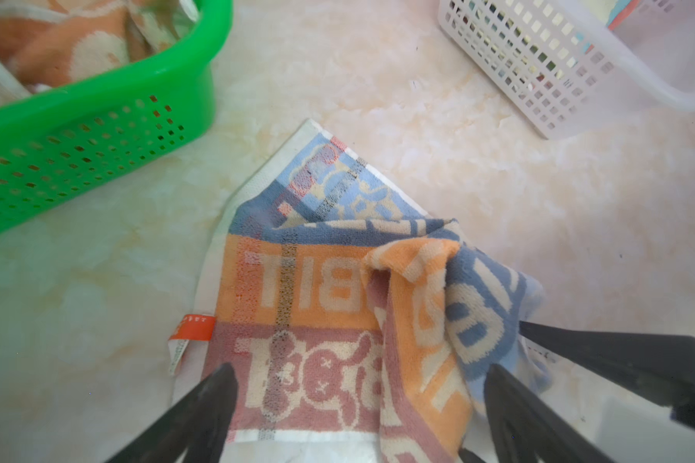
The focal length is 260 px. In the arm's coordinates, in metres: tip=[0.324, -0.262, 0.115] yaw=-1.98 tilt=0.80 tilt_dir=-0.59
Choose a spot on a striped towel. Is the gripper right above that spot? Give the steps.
Striped towel: pixel (317, 288)
Going straight down, the gripper lands at: (330, 351)
Gap right in the image ≈ -0.011 m
Gap up in the image ≈ 0.042 m
Image right, in the arm's axes = (cos(yaw), sin(yaw)) = (cos(-1.98), sin(-1.98)) = (-0.398, -0.917)
Image up, in the arm's axes = (-sin(yaw), cos(yaw)) = (0.917, -0.398)
Move = gap right * image right + gap up * image up = -0.011 * (-0.398, -0.917) + 0.042 * (0.917, -0.398) = (0.043, -0.007) m
Target = tip + move = (0.324, -0.262) + (0.043, -0.007) = (0.367, -0.269) m
Distance to move = sqrt(0.043^2 + (-0.007)^2) = 0.044 m
Lined up (within 0.02 m)? 0.044 >= 0.02, so no
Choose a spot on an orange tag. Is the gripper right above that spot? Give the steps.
Orange tag: pixel (192, 326)
Going straight down, the gripper lands at: (330, 351)
Gap right in the image ≈ -0.094 m
Gap up in the image ≈ 0.018 m
Image right, in the arm's axes = (cos(yaw), sin(yaw)) = (cos(-1.98), sin(-1.98)) = (-0.398, -0.917)
Image up, in the arm's axes = (-sin(yaw), cos(yaw)) = (0.917, -0.398)
Move = gap right * image right + gap up * image up = -0.094 * (-0.398, -0.917) + 0.018 * (0.917, -0.398) = (0.054, 0.079) m
Target = tip + move = (0.324, -0.262) + (0.054, 0.079) = (0.378, -0.183) m
Distance to move = sqrt(0.054^2 + 0.079^2) = 0.096 m
Lined up (within 0.02 m)? 0.096 >= 0.02, so no
